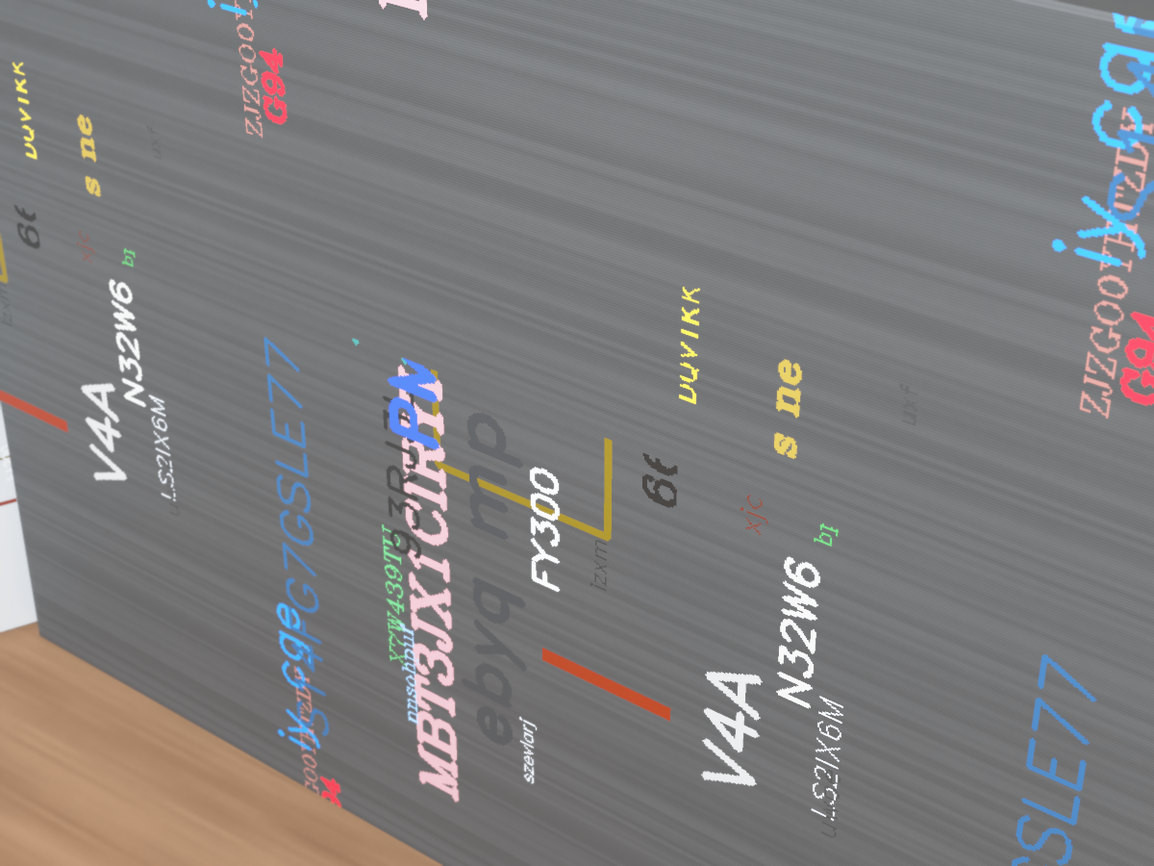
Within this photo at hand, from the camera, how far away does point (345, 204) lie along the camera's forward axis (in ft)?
1.062

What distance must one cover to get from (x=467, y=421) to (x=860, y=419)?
7.7cm

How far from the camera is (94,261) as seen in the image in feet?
1.229

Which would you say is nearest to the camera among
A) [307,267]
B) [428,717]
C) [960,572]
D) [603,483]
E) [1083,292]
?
[1083,292]

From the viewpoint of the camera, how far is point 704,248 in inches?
11.02

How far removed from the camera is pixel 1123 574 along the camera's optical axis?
10.15 inches

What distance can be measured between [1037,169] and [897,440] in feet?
0.151

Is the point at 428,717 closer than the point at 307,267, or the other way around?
the point at 307,267

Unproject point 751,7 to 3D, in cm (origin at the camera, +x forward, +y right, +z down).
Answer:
(25.8, 2.3, -5.5)

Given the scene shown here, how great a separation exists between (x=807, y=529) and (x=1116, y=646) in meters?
0.048

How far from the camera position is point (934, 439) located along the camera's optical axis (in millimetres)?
268

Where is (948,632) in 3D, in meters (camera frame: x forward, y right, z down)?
(0.280, 0.052, 0.028)

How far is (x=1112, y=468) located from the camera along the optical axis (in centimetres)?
25.2

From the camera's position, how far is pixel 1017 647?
0.273 m

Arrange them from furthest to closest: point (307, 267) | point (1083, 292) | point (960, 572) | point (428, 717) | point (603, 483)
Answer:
point (428, 717) → point (307, 267) → point (603, 483) → point (960, 572) → point (1083, 292)

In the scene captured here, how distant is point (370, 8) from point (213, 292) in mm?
74

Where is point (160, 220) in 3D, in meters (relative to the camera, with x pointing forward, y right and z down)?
(0.357, -0.074, -0.038)

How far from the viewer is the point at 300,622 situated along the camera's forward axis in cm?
38.0

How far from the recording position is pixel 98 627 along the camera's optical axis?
42.9 centimetres

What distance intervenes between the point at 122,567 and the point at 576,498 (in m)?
0.135

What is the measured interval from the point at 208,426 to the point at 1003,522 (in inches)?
6.51
